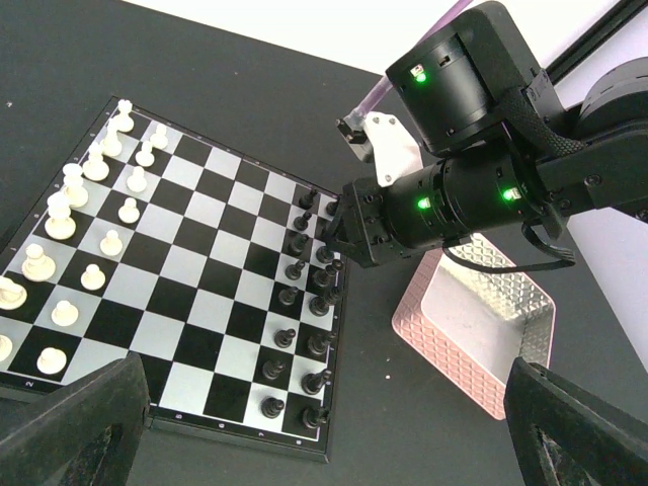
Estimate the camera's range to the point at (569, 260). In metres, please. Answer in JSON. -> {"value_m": 0.248}
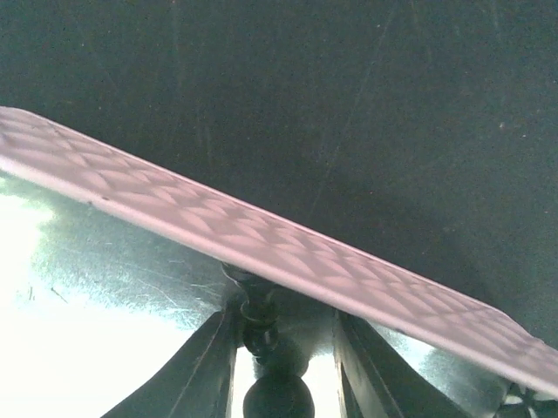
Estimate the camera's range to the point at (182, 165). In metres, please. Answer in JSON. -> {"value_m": 0.096}
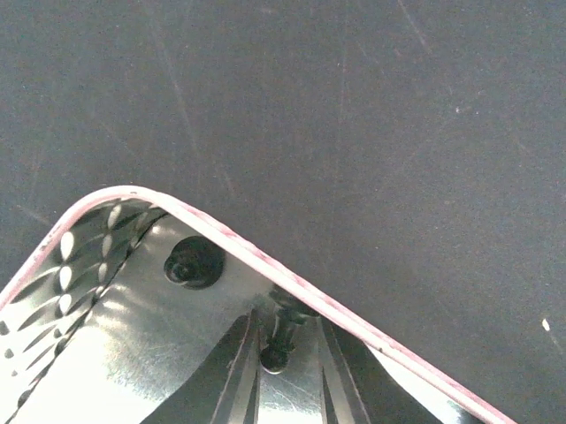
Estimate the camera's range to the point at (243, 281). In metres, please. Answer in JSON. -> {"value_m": 0.108}
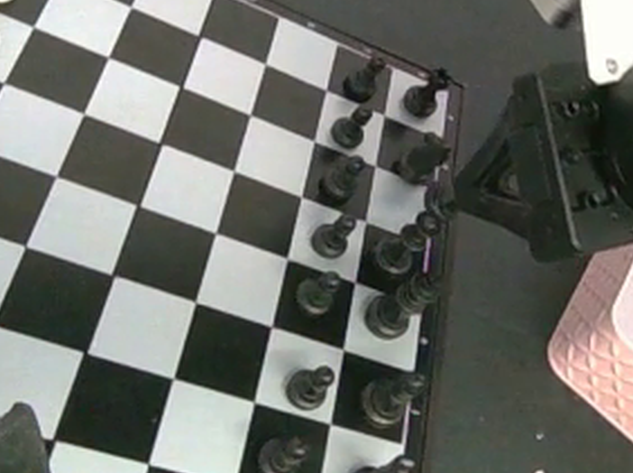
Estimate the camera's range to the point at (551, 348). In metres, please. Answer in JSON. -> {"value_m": 0.426}
